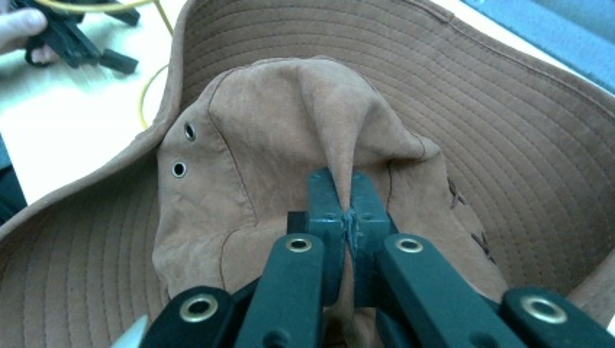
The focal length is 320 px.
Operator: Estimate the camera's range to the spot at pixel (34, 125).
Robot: 38.1cm
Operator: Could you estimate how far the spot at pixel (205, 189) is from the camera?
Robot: 15.9cm
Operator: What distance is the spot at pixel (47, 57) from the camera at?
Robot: 38.6cm
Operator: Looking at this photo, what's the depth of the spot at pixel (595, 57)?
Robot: 125.2cm
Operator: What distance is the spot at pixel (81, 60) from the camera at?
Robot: 36.5cm
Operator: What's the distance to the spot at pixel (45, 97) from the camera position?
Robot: 40.1cm
